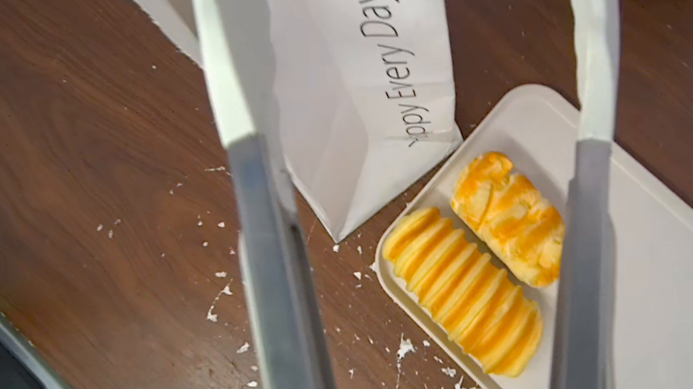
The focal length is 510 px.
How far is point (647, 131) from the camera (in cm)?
48.5
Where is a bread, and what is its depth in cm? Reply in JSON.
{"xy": [464, 289], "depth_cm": 38.6}
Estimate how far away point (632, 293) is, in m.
0.45
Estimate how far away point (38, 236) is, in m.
0.47
